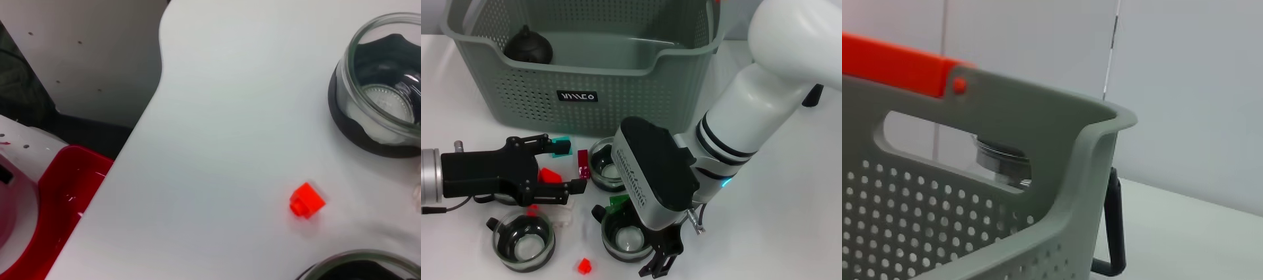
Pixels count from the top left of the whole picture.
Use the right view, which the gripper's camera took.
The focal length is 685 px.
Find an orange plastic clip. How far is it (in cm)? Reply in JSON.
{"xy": [867, 53], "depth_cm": 41.0}
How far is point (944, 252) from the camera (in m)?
0.42
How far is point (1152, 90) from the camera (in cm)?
93.3
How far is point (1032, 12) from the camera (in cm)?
73.8
